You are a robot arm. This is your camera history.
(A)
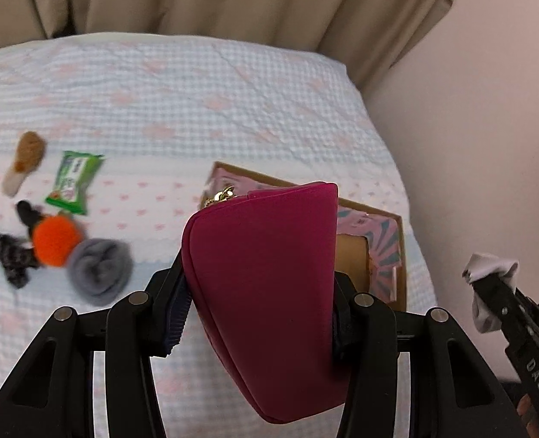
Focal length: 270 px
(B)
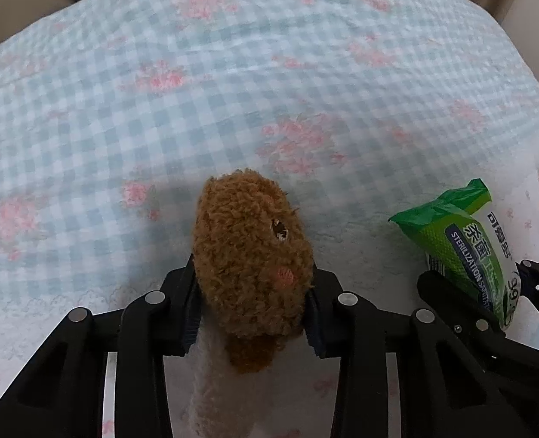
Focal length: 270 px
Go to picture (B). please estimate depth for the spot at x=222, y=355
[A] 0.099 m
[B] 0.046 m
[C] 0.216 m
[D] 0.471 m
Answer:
[A] 0.099 m
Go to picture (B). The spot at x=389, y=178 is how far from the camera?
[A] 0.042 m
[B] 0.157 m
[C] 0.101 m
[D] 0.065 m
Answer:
[B] 0.157 m
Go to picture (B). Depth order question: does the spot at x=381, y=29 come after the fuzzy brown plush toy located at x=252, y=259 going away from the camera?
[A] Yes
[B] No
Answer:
[A] Yes
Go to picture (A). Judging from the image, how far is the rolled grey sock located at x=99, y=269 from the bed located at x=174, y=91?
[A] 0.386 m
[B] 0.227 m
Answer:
[A] 0.386 m
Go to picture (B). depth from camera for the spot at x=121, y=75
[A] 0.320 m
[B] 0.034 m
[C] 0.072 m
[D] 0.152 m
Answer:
[D] 0.152 m
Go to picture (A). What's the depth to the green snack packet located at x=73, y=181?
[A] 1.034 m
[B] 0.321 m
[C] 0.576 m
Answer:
[B] 0.321 m
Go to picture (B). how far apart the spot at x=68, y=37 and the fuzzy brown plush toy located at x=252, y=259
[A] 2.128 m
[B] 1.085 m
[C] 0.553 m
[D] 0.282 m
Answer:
[D] 0.282 m
